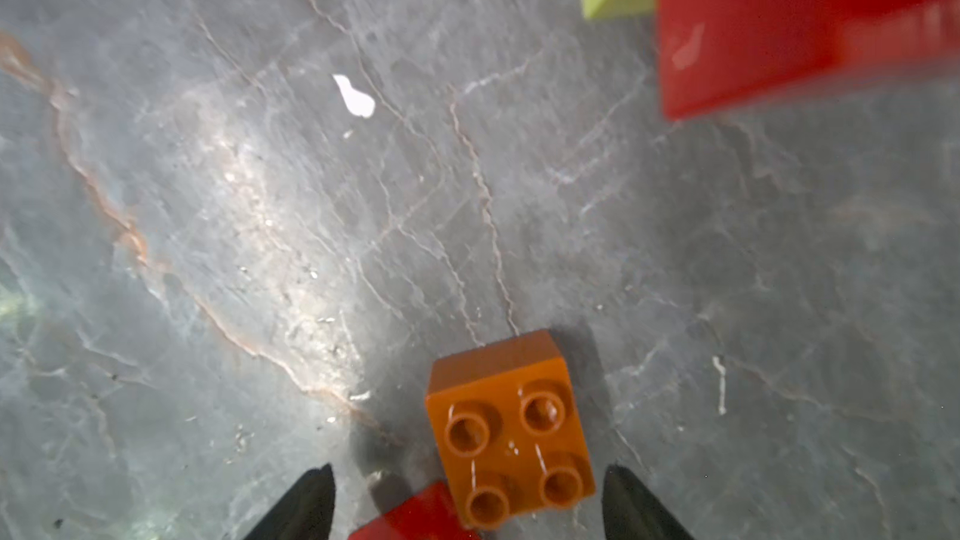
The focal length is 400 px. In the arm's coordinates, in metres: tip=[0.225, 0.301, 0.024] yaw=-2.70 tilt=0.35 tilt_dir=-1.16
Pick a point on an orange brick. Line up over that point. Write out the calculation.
Orange brick: at (498, 398)
Where the gripper would land: (473, 489)
Gap right in the picture ≈ 0.005 m
Gap up in the picture ≈ 0.024 m
Picture right, in the arm's axes = (cos(yaw), sin(yaw)) = (cos(-2.70), sin(-2.70)) = (-0.904, -0.427)
Picture up, in the arm's axes = (-sin(yaw), cos(yaw)) = (0.427, -0.904)
Move = gap right × picture right + gap up × picture up = 0.005 × (-0.904, -0.427) + 0.024 × (0.427, -0.904) = (0.006, -0.024) m
Goal = tip + move = (0.225, 0.301) + (0.006, -0.024) = (0.231, 0.277) m
Distance to move = √(0.006² + (-0.024)²) = 0.025 m
Already lined up (within 0.02 m)? 0.025 ≥ 0.02, so no
